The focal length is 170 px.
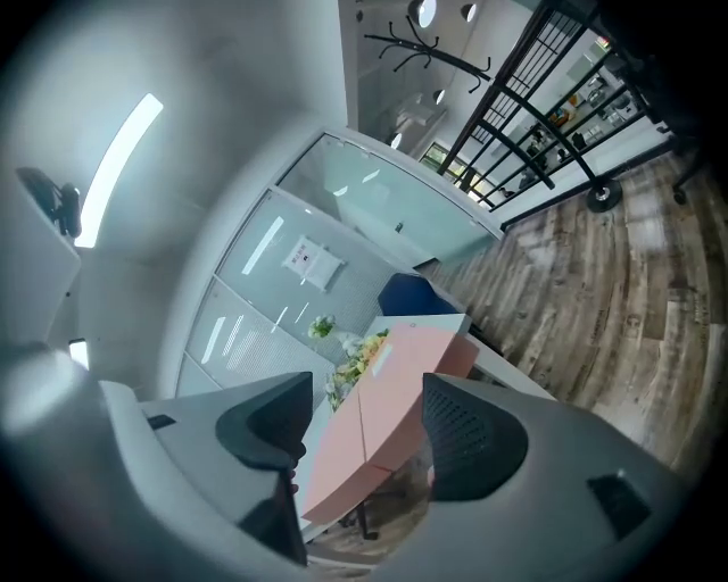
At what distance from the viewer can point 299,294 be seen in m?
1.551

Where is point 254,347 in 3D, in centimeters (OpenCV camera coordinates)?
(-108.4, 58.2, 154.1)

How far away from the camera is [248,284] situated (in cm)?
155.2

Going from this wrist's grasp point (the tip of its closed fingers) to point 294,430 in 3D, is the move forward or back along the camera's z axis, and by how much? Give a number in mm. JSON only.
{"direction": "back", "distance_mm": 38}

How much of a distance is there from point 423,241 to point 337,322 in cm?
170.1

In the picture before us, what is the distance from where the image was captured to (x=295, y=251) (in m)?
1.552

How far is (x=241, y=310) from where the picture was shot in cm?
154.7

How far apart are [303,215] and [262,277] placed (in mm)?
736

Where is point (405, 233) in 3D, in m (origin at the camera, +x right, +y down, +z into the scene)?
(0.661, -0.839, 2.436)

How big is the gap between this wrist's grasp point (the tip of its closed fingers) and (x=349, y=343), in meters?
0.630

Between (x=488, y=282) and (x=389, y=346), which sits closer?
(x=389, y=346)

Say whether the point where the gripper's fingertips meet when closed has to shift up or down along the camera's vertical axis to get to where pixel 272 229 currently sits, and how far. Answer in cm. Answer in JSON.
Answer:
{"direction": "up", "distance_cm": 66.8}

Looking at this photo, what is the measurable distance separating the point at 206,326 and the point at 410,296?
2.174 m

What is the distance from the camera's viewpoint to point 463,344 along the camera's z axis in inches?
9.10

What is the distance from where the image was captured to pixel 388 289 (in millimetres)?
1350

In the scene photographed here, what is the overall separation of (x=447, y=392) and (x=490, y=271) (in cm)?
188.1

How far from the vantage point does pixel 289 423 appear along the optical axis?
65 millimetres

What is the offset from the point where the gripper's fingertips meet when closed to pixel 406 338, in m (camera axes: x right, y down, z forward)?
(0.114, 0.059, 0.279)

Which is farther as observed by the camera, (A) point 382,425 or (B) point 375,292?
(B) point 375,292

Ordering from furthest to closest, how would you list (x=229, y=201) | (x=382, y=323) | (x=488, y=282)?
(x=229, y=201)
(x=488, y=282)
(x=382, y=323)

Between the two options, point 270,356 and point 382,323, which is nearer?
point 382,323

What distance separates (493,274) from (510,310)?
0.529 m

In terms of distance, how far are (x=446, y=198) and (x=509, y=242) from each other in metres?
0.789

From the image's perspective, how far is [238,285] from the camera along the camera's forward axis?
1.552 metres

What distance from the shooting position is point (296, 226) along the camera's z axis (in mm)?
1567

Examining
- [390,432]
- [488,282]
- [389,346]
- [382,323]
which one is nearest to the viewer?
[390,432]

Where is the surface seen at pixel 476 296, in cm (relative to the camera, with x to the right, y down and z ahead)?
(111.7, 5.8, 148.8)
